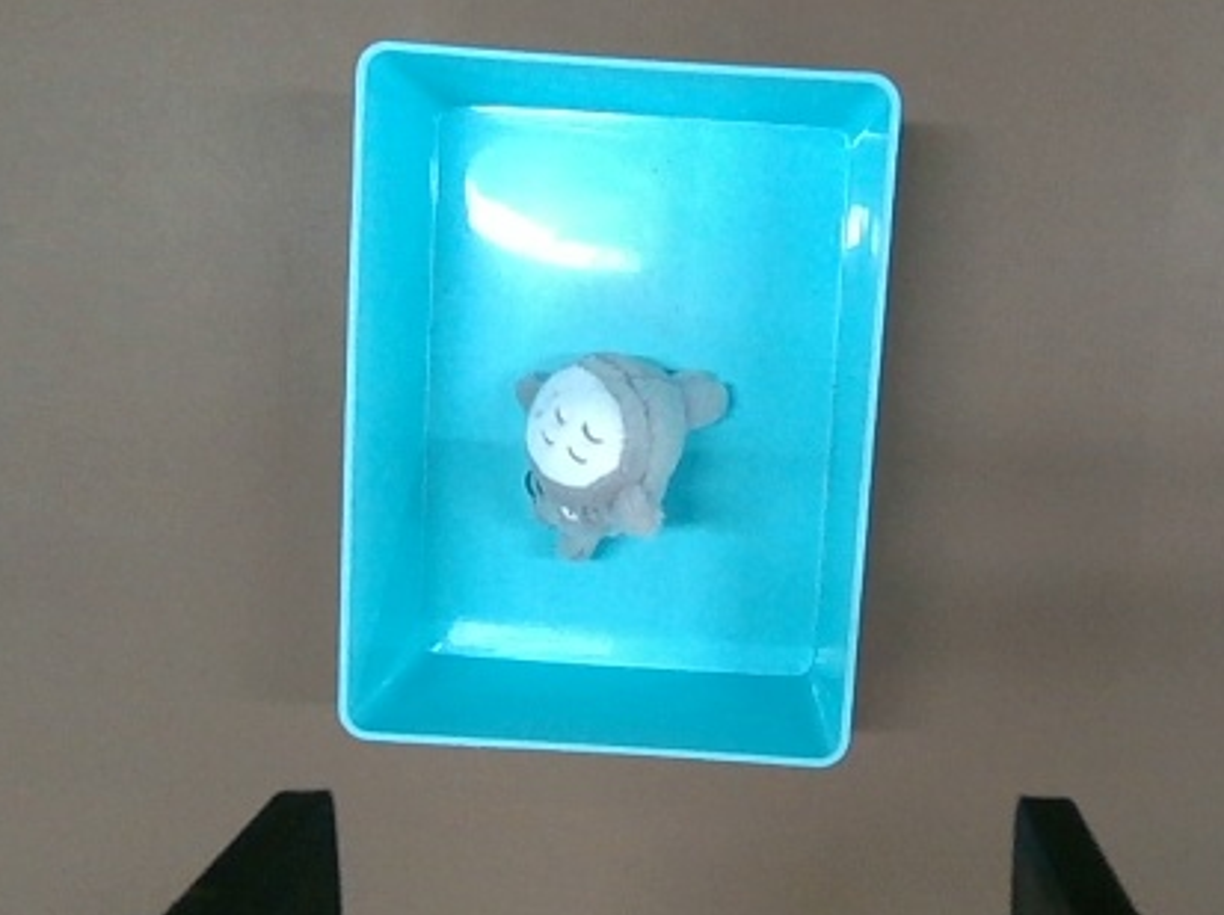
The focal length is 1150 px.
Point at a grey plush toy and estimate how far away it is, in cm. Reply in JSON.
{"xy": [609, 419], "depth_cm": 54.8}
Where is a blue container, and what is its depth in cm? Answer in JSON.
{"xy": [555, 208], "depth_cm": 61.3}
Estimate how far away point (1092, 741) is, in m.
0.654
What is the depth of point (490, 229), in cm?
61.3
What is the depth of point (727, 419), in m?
0.628
